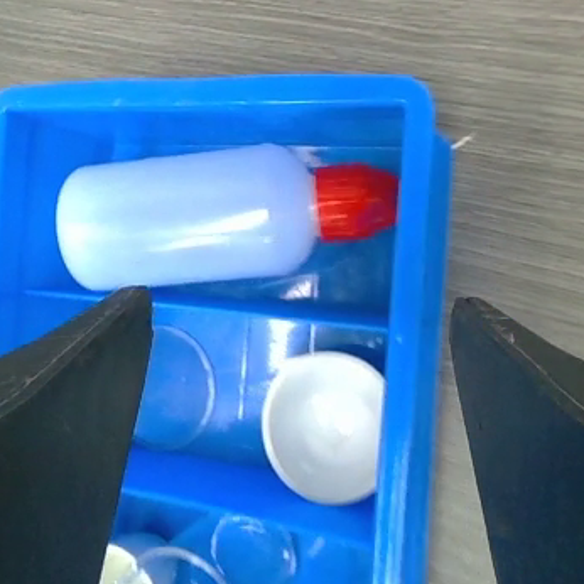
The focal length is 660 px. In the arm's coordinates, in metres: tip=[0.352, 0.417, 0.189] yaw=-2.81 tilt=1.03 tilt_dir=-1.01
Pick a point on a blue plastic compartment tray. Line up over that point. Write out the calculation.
Blue plastic compartment tray: pixel (365, 299)
Spot straight below the gripper: (387, 313)
Gap right in the picture: about -0.031 m
Gap up in the picture: about 0.005 m
Picture right, in the arm's axes = (cos(yaw), sin(yaw)) = (cos(-2.81), sin(-2.81)) = (-0.946, -0.326)
Picture up, in the arm's axes = (-sin(yaw), cos(yaw)) = (0.326, -0.946)
Move = gap right * picture right + gap up * picture up = -0.031 * (-0.946, -0.326) + 0.005 * (0.326, -0.946) = (0.031, 0.005) m
Target = tip + move = (0.352, 0.417) + (0.031, 0.005) = (0.383, 0.422) m
Length of the move = sqrt(0.031^2 + 0.005^2) = 0.031 m
Lined up before moving (within 0.02 m)? 0.031 >= 0.02, so no
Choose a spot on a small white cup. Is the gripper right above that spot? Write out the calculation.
Small white cup: pixel (324, 397)
Spot straight below the gripper: (387, 313)
Gap right in the picture: about -0.044 m
Gap up in the picture: about -0.038 m
Picture right, in the arm's axes = (cos(yaw), sin(yaw)) = (cos(-2.81), sin(-2.81)) = (-0.946, -0.326)
Picture up, in the arm's axes = (-sin(yaw), cos(yaw)) = (0.326, -0.946)
Move = gap right * picture right + gap up * picture up = -0.044 * (-0.946, -0.326) + (-0.038) * (0.326, -0.946) = (0.029, 0.050) m
Target = tip + move = (0.352, 0.417) + (0.029, 0.050) = (0.381, 0.467) m
Length of the move = sqrt(0.029^2 + 0.050^2) = 0.058 m
Lined up (within 0.02 m)? 0.058 >= 0.02, so no
